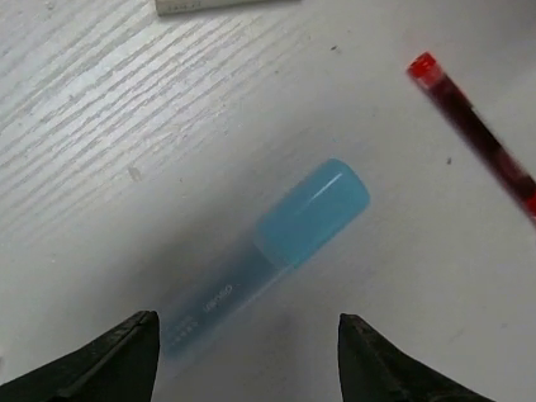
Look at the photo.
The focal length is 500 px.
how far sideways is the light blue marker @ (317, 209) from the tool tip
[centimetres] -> 2.5 cm to the right
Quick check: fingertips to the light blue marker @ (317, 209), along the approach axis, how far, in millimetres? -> about 53 mm
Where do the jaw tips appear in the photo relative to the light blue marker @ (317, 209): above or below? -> below
